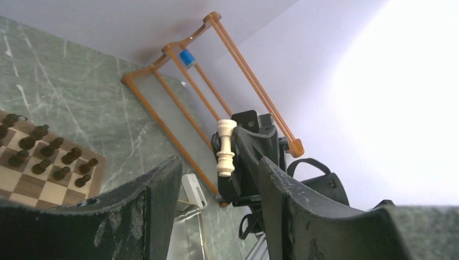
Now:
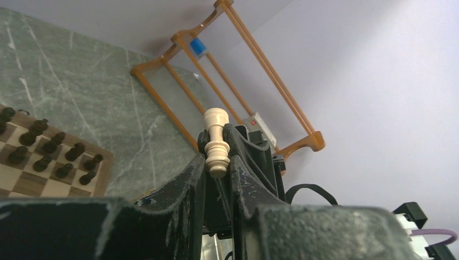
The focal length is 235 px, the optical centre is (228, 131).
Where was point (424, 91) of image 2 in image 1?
[390, 104]
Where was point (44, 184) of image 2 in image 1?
[42, 186]
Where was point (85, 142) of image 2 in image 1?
[80, 146]
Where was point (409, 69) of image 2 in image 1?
[378, 84]
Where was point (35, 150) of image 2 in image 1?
[33, 154]
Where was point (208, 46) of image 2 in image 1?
[196, 57]
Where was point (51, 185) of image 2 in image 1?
[49, 187]
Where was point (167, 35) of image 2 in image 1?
[157, 46]
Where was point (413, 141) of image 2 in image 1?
[382, 148]
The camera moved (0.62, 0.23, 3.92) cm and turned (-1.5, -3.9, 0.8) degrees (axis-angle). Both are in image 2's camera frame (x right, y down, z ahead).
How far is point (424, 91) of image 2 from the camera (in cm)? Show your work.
Match in image 1: (390, 104)
Lens distortion: small
With the camera's turn undone = (390, 104) rotated by (1.5, 3.9, -0.8) degrees = (415, 94)
Parallax in x = 415 - 424 = -9 px, too small to triangulate
Depth ≈ 66.9 cm
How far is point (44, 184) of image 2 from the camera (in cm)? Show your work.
Match in image 1: (42, 186)
Lens distortion: small
With the camera's turn undone = (42, 186) rotated by (1.5, 3.9, -0.8) degrees = (68, 179)
Parallax in x = 68 - 44 = 24 px
Pixels from centre = 68 - 228 = -160 px
Depth = (focal length · move right - pixels from centre · move ahead) / parallax = (235 · 0.62 - (-160) · 3.92) / 24 = (145.7 - (-627.2)) / 24 = 772.9 / 24 = 32.2 cm
